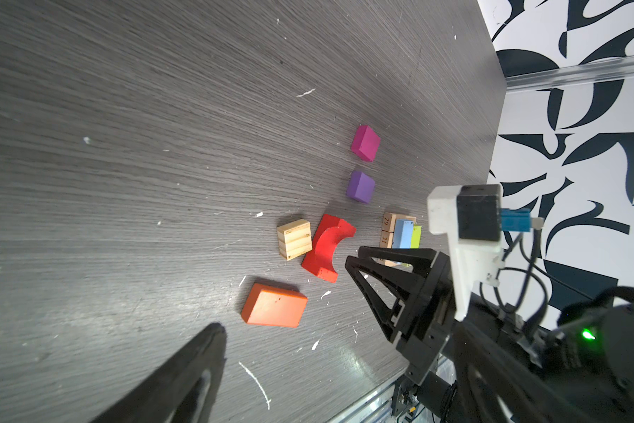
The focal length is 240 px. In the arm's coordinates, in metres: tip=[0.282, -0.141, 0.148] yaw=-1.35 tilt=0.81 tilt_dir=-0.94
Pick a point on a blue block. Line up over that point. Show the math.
Blue block: at (404, 225)
Going straight down, the gripper lands at: (216, 246)
Offset right in the image ≈ 0.244 m
Offset up in the image ≈ -0.024 m (measured parallel to the ground, though from here the point appears above the landing spot)
Image right, in the arm's axes = (cos(yaw), sin(yaw)) = (cos(-1.35), sin(-1.35)) = (0.219, -0.976)
Image up, in the arm's axes = (-sin(yaw), cos(yaw)) = (0.976, 0.219)
Move = offset right · image right + offset up · image up = 0.244 · (0.219, -0.976) + (-0.024) · (0.976, 0.219) = (0.030, -0.243) m
Target = tip + move = (0.282, -0.141) + (0.030, -0.243) = (0.312, -0.384) m
Length of the move = √(0.030² + (-0.243)²) = 0.245 m
Lined up before the move (within 0.02 m)? 0.245 ≥ 0.02, so no
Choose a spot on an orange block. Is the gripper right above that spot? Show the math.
Orange block: at (275, 306)
Going straight down, the gripper lands at: (216, 246)
Offset right in the image ≈ 0.043 m
Offset up in the image ≈ -0.063 m
Image right, in the arm's axes = (cos(yaw), sin(yaw)) = (cos(-1.35), sin(-1.35)) = (0.219, -0.976)
Image up, in the arm's axes = (-sin(yaw), cos(yaw)) = (0.976, 0.219)
Move = offset right · image right + offset up · image up = 0.043 · (0.219, -0.976) + (-0.063) · (0.976, 0.219) = (-0.052, -0.056) m
Target = tip + move = (0.282, -0.141) + (-0.052, -0.056) = (0.230, -0.197) m
Length of the move = √((-0.052)² + (-0.056)²) = 0.076 m
Lined up (within 0.02 m)? 0.076 ≥ 0.02, so no
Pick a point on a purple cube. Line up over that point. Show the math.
Purple cube: at (362, 185)
Going straight down, the gripper lands at: (216, 246)
Offset right in the image ≈ 0.163 m
Offset up in the image ≈ 0.035 m
Image right, in the arm's axes = (cos(yaw), sin(yaw)) = (cos(-1.35), sin(-1.35)) = (0.219, -0.976)
Image up, in the arm's axes = (-sin(yaw), cos(yaw)) = (0.976, 0.219)
Move = offset right · image right + offset up · image up = 0.163 · (0.219, -0.976) + 0.035 · (0.976, 0.219) = (0.070, -0.151) m
Target = tip + move = (0.282, -0.141) + (0.070, -0.151) = (0.352, -0.292) m
Length of the move = √(0.070² + (-0.151)²) = 0.166 m
Lined up before the move (within 0.02 m)? 0.166 ≥ 0.02, so no
